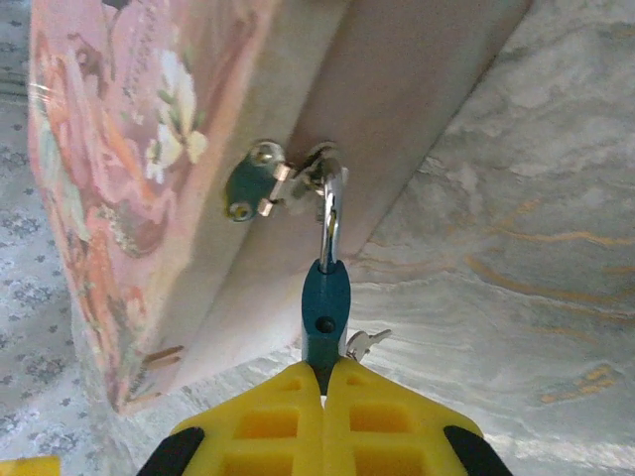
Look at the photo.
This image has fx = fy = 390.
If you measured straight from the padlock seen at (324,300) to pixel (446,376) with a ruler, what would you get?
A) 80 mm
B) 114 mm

A)

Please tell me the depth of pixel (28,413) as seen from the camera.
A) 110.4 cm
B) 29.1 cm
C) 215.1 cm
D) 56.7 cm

D)

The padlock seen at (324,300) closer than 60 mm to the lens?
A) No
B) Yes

A)

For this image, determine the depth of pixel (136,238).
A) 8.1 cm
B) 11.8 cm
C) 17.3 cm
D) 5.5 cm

B)

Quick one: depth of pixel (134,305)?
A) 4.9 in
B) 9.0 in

A)

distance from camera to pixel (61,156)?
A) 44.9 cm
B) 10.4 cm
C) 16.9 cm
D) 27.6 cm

C)

